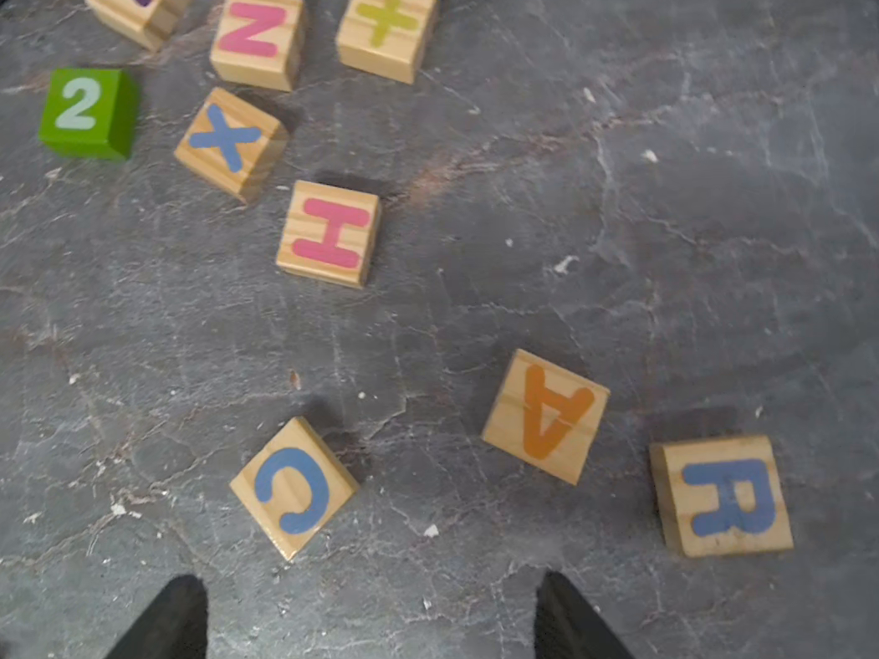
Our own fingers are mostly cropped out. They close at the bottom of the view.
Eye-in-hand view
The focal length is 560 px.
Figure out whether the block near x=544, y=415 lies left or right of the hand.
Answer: Right
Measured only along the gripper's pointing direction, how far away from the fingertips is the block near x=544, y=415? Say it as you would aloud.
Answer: Three inches
